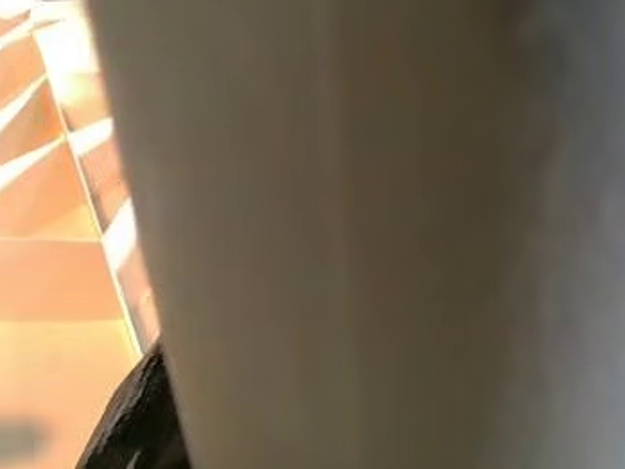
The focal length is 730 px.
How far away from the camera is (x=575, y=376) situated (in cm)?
5.2

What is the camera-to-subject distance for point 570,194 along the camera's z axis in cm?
4.6

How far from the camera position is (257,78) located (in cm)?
4.8

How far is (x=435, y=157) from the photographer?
4.6cm

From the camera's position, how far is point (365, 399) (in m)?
0.056

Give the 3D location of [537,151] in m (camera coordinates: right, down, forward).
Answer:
(0.014, -0.005, 0.045)

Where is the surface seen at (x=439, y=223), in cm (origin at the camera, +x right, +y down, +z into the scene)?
(0.8, -0.1, 4.8)

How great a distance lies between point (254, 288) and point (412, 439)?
17 mm

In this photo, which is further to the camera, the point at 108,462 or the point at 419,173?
the point at 108,462

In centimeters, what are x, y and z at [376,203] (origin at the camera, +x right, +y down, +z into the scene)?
(0.4, -0.2, 4.8)

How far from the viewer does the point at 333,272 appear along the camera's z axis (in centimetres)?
5.2

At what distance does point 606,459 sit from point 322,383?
23 millimetres

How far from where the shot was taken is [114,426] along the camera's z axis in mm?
70

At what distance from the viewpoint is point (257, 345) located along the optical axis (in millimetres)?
57

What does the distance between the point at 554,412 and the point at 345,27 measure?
3.2cm

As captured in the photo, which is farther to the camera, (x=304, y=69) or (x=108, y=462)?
(x=108, y=462)

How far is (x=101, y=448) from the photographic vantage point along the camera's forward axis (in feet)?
0.226

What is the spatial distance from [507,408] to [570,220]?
1.6cm

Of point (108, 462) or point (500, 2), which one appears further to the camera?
point (108, 462)
